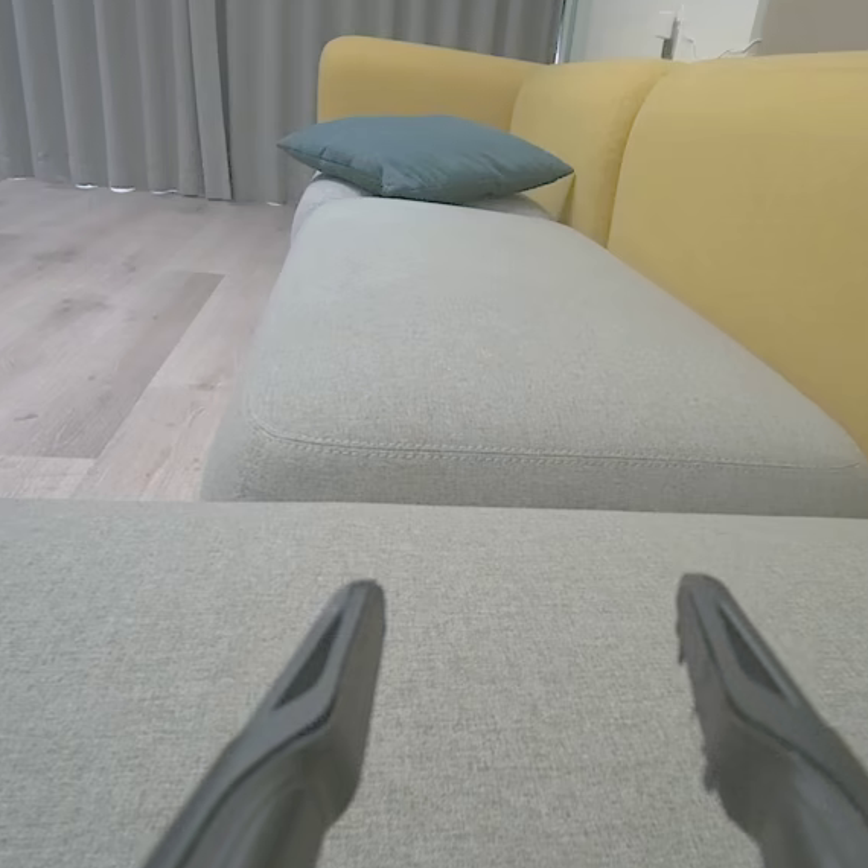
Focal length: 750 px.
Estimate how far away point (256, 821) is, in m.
0.070
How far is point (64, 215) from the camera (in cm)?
255.6
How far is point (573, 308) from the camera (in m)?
0.804
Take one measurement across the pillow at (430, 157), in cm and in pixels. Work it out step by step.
Physical size ≈ 64.9 cm
Edge pixels: (280, 146), (570, 169)
Apparent size = √((570 - 280)² + (169 - 146)²) = 291 px
